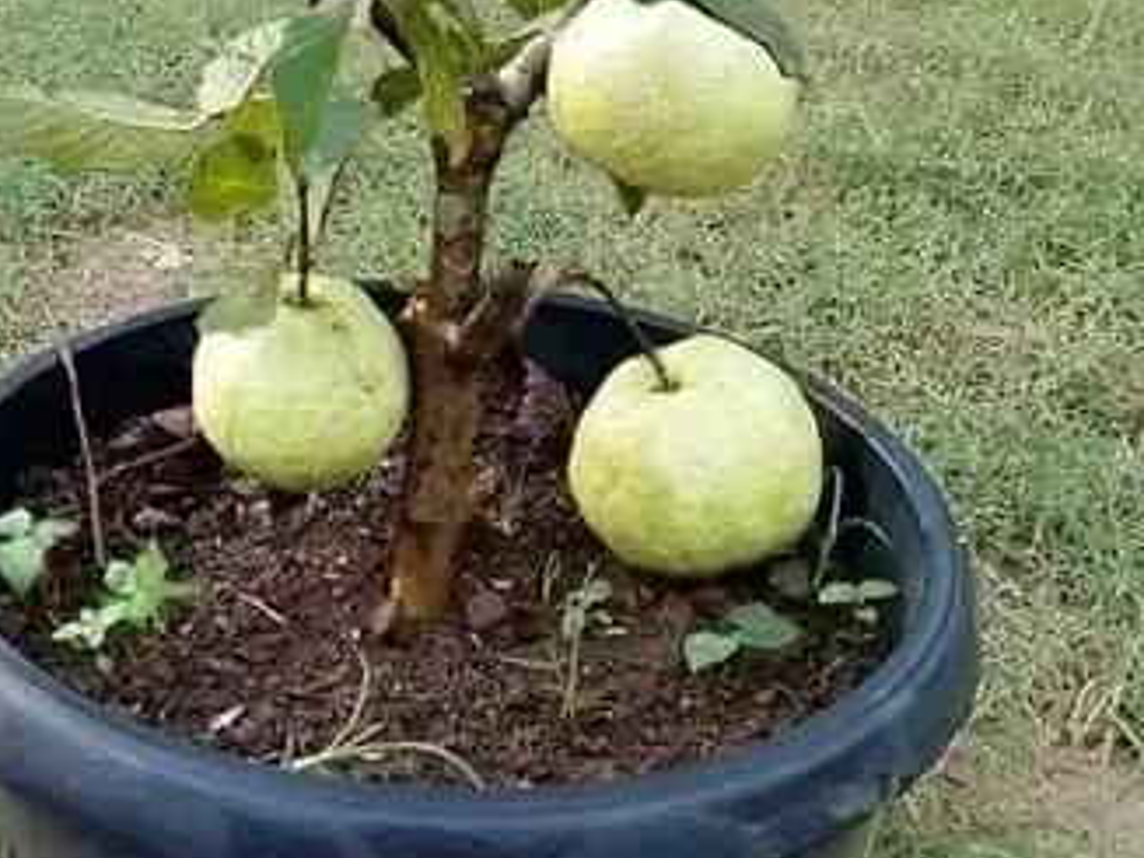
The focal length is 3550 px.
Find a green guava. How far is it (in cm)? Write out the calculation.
Pixel: (697, 460)
Endpoints: (572, 478), (820, 443)
Size in the image = sqrt((820 - 572)**2 + (478 - 443)**2) = 250 px
True size ~ 9.7 cm
Distance from the camera = focal length * true size / size in the image = 3550 * 9.7 / 250 = 137.7 cm
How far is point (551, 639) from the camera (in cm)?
142.4
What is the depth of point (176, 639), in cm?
142.7
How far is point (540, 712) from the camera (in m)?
1.383
